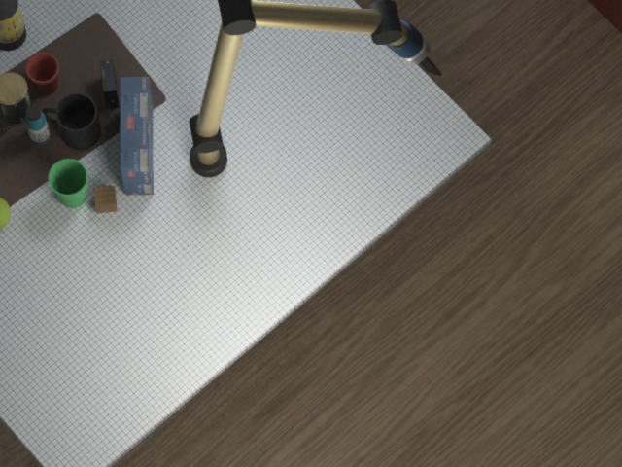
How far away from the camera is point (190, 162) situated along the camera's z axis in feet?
15.016

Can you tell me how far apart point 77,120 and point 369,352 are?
1.095m

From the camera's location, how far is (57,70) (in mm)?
4573

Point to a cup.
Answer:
[43, 72]

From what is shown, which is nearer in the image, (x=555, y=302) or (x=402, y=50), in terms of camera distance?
(x=402, y=50)

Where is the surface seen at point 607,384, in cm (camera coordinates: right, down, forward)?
(72.5, 36.9, 531.5)

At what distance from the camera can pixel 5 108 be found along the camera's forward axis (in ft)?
14.925

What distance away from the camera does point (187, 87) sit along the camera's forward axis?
466.3 centimetres

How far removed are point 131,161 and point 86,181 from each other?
0.113 meters

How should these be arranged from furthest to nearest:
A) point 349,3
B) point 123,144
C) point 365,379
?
1. point 365,379
2. point 349,3
3. point 123,144

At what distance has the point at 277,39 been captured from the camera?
470.2 cm

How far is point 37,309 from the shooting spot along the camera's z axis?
176.84 inches

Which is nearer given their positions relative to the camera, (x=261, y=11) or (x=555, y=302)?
(x=261, y=11)

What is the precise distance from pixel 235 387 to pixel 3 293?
955mm

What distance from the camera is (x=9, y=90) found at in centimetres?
453.4

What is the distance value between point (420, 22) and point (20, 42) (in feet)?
4.359

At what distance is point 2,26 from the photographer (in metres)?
4.574

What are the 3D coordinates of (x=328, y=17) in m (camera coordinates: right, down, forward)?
(0.033, -0.400, 4.031)
